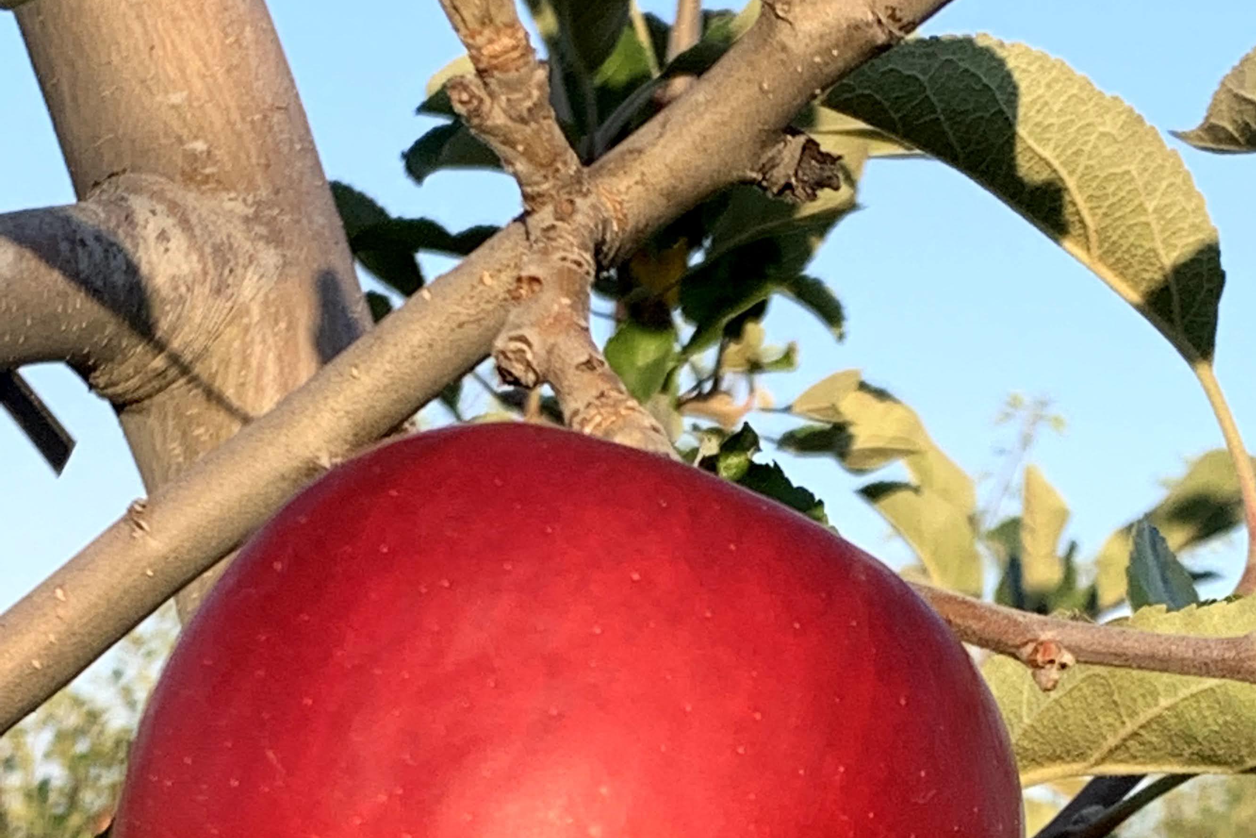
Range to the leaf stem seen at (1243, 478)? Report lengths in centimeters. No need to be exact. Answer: The camera is 35 centimeters from the leaf stem seen at (1243, 478).
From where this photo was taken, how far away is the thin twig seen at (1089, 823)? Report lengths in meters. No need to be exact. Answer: Maybe 0.33 meters.
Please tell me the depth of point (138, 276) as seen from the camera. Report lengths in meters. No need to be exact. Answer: About 0.31 meters.
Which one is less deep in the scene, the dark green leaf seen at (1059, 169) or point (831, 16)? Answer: The closer one is point (831, 16).
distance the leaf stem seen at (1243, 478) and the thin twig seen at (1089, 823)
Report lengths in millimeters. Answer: Around 48 millimeters, point to point.
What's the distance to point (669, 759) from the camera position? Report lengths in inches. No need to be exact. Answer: It's 9 inches away.
